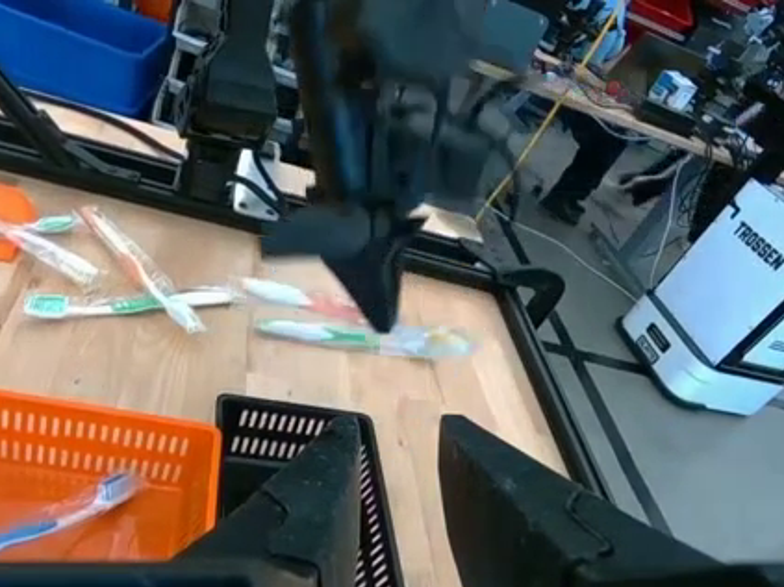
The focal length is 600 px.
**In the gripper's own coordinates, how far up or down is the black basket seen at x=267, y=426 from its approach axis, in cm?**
Down by 15.1 cm

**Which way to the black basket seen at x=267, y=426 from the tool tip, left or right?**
Left

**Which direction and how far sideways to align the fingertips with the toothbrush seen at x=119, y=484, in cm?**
Left by 14.5 cm

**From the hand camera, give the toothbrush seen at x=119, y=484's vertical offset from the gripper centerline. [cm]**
Down by 15.8 cm

